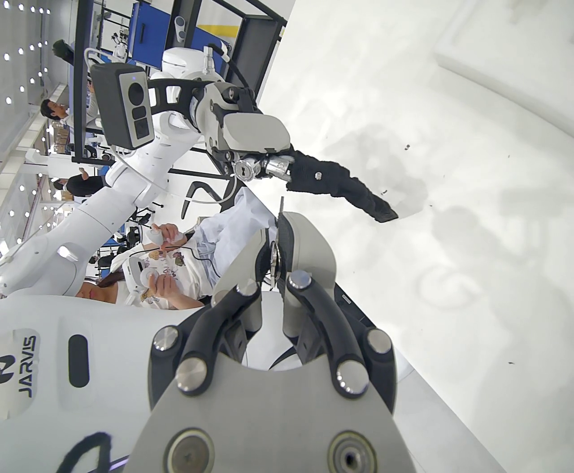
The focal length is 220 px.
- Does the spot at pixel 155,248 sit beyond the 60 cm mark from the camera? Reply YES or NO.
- YES
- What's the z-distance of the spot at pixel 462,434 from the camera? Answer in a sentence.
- It's about 74.3 cm away.
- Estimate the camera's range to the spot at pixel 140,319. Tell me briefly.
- Looks like 34.2 cm.
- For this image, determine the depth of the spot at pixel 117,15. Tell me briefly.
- Depth: 278.9 cm.
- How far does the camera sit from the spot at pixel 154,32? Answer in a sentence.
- I'd say 139.3 cm.
